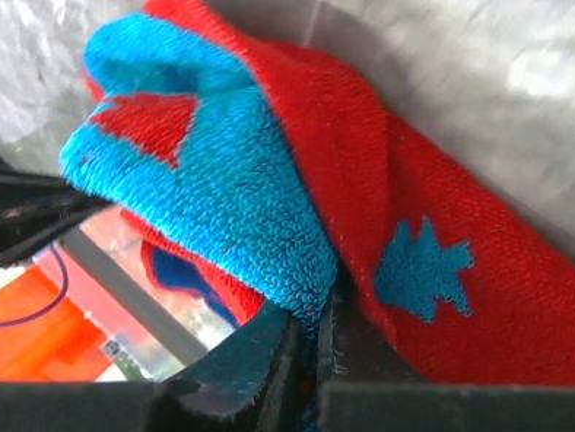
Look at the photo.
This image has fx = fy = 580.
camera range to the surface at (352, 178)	12.5 cm
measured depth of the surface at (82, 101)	29.5 cm
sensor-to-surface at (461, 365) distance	12.7 cm
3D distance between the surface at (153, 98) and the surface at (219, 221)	4.0 cm
